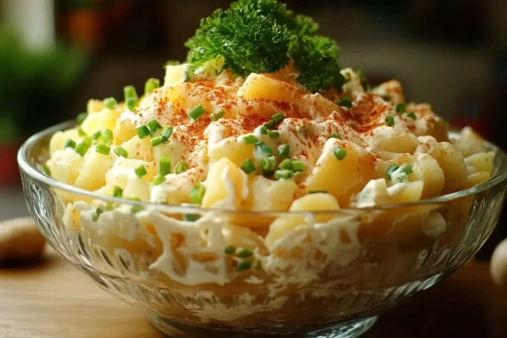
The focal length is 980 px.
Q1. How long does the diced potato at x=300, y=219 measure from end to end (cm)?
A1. It comes to about 3.0 cm.

